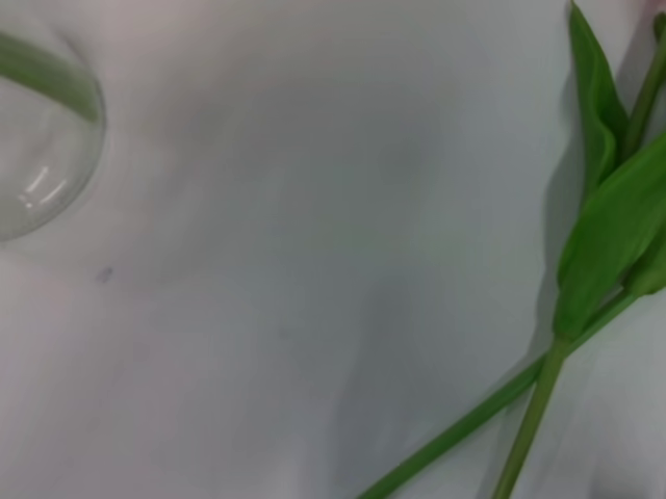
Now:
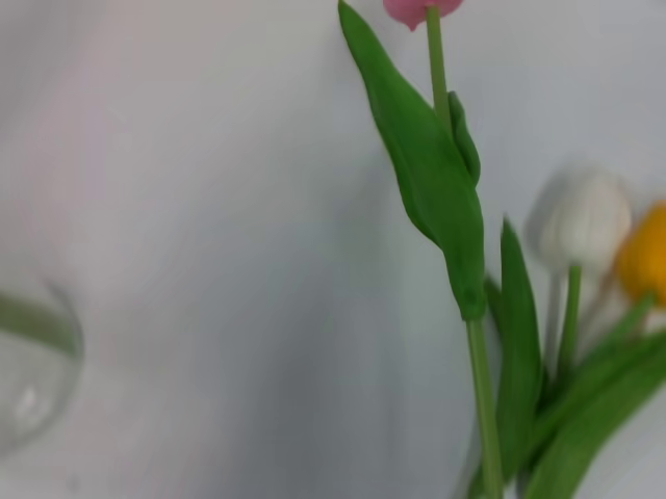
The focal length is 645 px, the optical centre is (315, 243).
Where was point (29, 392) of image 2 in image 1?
[42, 168]
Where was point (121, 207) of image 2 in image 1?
out of view
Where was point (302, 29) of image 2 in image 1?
out of view
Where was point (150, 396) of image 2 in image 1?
[194, 175]
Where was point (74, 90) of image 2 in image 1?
out of view
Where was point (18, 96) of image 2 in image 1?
out of view
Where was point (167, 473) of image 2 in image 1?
[219, 267]
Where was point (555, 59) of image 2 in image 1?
out of view
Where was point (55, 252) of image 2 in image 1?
out of view
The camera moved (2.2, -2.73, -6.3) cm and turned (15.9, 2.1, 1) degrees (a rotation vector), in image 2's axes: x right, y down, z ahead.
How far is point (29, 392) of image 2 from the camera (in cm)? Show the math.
Same point in image 1: (42, 168)
Lens distortion: small
Corrected for the turn = (42, 168) rotated by (-15.9, -2.1, -1) degrees = (12, 354)
Parallax in y = 354 - 392 = -38 px
Pixels from centre = 354 - 243 = 111 px
Depth = (focal length * move down - pixels from centre * move ahead) / parallax = (645 * (-2.73) - 111 * (-6.3)) / (-38) = (-1760.85 - (-699.3)) / (-38) = -1061.55 / (-38) = 27.9 cm
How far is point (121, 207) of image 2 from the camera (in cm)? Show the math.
Same point in image 1: out of view, so can't triangulate
Estimated depth: about 30.1 cm
